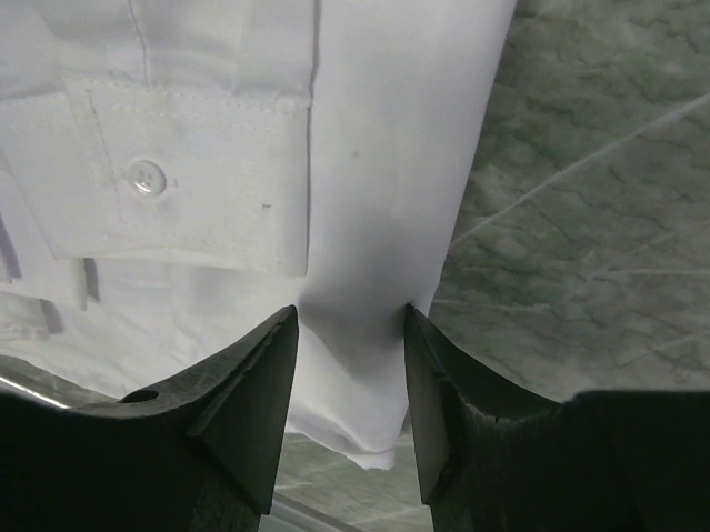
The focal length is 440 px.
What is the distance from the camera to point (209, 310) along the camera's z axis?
0.554 feet

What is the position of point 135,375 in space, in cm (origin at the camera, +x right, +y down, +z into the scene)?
(-10.3, 5.2, 20.6)

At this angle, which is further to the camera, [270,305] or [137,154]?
[270,305]

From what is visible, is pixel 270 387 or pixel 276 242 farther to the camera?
pixel 276 242

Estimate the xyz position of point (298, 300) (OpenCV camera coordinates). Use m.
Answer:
(-0.020, 0.012, 0.155)

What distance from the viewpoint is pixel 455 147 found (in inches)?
4.71

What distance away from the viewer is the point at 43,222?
6.03 inches

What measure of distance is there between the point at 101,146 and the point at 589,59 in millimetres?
139

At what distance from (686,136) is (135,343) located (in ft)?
0.692

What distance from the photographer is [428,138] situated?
0.119m

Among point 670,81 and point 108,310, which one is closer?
point 670,81

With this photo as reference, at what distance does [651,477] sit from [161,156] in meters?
0.139

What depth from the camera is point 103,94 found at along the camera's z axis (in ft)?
0.413

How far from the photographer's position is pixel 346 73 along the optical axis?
114 millimetres

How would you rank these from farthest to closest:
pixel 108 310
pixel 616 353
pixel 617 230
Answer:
pixel 108 310, pixel 616 353, pixel 617 230

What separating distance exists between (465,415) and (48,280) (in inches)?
6.99

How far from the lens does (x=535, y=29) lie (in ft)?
0.336

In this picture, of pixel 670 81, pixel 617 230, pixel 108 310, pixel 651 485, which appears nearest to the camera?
pixel 651 485

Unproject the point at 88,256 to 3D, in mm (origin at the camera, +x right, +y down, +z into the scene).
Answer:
(-96, -4, 158)

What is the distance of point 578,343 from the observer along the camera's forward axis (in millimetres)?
151

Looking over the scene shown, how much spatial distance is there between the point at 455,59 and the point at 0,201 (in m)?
0.161

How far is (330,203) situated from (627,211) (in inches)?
3.38

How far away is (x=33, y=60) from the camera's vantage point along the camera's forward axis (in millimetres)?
126
